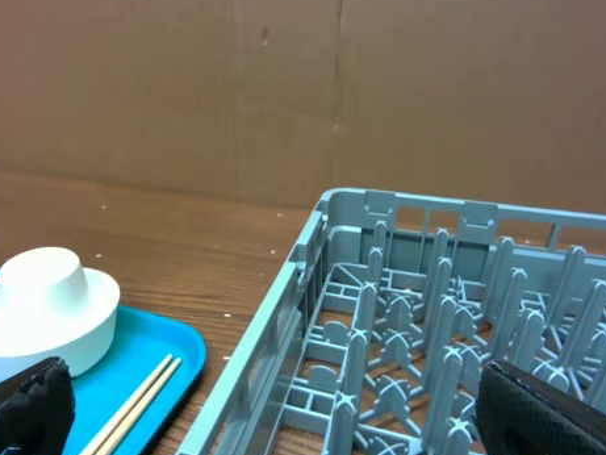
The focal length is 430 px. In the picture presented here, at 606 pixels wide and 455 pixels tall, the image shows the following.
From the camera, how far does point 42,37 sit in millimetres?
644

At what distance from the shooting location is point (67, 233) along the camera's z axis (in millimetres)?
558

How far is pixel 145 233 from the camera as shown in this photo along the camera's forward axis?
0.566 meters

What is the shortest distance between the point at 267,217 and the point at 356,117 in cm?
18.7

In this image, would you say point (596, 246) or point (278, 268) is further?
point (596, 246)

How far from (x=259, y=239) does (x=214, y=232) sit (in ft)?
0.214

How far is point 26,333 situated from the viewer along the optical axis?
0.986 ft

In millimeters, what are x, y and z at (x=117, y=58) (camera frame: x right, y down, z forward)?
(-282, -257, 625)

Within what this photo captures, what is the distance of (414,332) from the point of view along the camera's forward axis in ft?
1.252

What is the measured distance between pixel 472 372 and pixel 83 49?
679 mm

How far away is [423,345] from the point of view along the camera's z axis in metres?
0.372

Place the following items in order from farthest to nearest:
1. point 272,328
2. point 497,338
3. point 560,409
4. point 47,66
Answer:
point 47,66, point 497,338, point 272,328, point 560,409

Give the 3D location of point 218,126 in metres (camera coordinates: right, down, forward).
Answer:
(-0.127, -0.150, 0.630)

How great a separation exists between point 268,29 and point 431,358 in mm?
449

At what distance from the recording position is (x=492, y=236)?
1.347ft

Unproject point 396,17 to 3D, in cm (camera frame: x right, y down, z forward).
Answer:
(11.0, -25.0, 51.5)

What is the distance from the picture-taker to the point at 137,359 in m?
0.352

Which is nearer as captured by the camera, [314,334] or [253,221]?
[314,334]

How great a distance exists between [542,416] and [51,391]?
93 millimetres

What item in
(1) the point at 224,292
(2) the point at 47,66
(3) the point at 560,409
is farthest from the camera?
(2) the point at 47,66

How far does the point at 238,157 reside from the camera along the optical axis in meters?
0.642

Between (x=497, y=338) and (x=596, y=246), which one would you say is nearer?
(x=497, y=338)

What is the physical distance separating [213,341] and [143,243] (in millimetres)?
218
